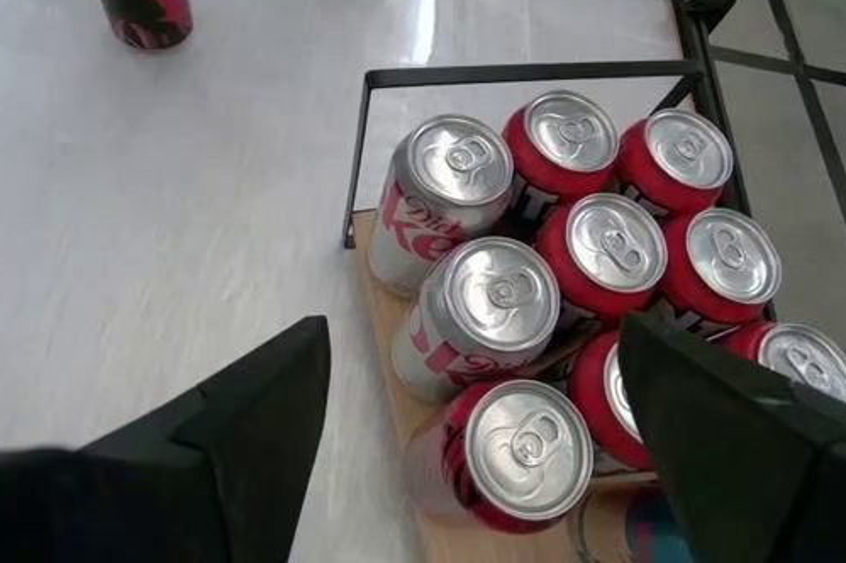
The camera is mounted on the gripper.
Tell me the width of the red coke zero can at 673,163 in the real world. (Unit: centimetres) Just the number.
6.4
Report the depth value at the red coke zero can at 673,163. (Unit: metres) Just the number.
0.302
